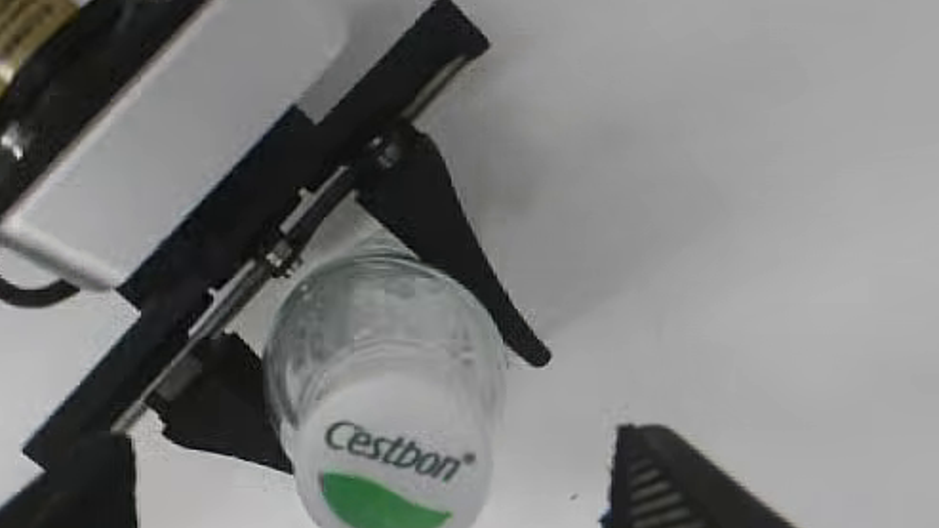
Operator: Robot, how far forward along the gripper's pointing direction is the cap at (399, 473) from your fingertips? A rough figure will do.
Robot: about 0.02 m
